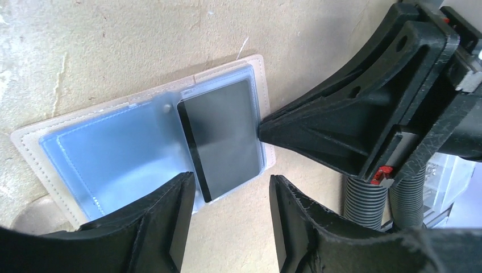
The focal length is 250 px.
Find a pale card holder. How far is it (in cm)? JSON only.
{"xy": [104, 152], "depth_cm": 15.3}
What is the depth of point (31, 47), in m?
0.122
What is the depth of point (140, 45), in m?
0.148
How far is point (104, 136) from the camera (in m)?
0.151
